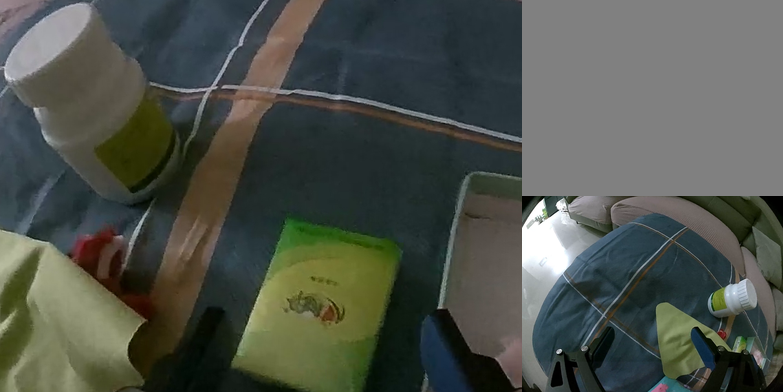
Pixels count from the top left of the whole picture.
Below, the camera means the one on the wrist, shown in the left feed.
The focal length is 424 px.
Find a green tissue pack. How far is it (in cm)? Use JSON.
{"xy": [316, 319], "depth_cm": 14.6}
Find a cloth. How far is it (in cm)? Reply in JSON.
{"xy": [34, 326], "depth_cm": 17.6}
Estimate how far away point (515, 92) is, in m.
0.22
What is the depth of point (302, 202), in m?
0.20
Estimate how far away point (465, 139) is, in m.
0.20
